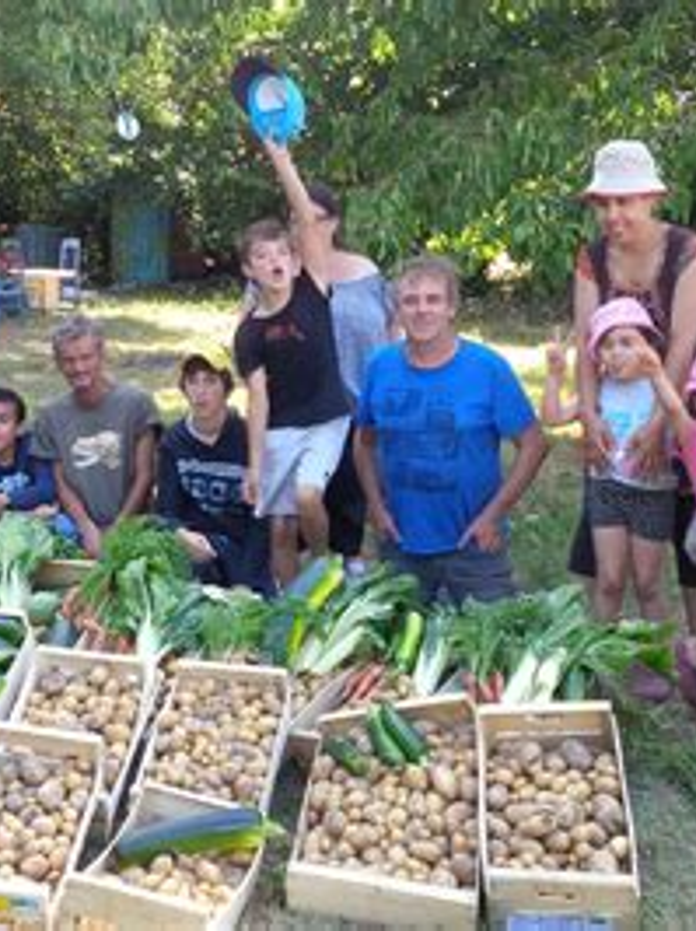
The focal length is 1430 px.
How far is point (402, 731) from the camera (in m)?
4.184
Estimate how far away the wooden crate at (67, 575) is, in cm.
549.6
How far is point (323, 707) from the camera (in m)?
4.463
